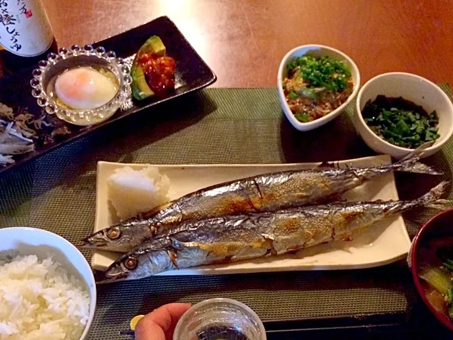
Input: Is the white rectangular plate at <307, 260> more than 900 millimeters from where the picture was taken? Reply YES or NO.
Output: NO.
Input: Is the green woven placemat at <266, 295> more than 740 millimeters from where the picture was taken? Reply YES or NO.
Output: NO.
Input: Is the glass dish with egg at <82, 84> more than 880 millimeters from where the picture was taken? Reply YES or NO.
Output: NO.
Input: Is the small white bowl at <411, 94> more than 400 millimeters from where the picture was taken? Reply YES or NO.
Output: YES.
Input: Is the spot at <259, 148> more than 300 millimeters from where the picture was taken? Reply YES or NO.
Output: YES.
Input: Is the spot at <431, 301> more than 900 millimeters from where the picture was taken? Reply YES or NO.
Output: NO.
